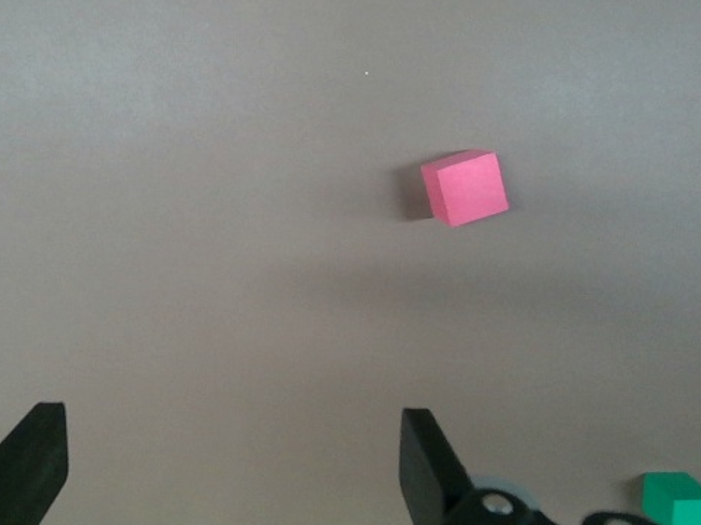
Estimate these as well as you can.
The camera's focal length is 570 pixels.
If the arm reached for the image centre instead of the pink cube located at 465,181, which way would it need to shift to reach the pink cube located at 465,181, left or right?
right
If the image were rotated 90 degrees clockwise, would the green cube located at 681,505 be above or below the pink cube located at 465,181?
below
